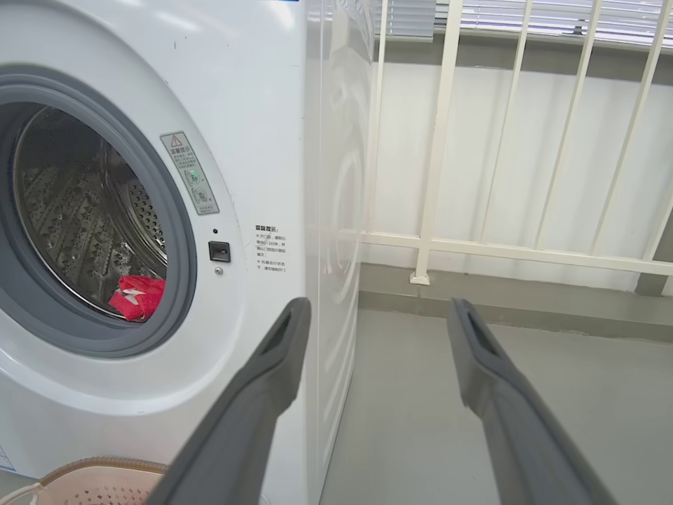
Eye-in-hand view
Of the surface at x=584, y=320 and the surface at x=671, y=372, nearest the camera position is the surface at x=671, y=372.
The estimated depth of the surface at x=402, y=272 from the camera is 1349 mm.
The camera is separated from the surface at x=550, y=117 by 1109 mm.
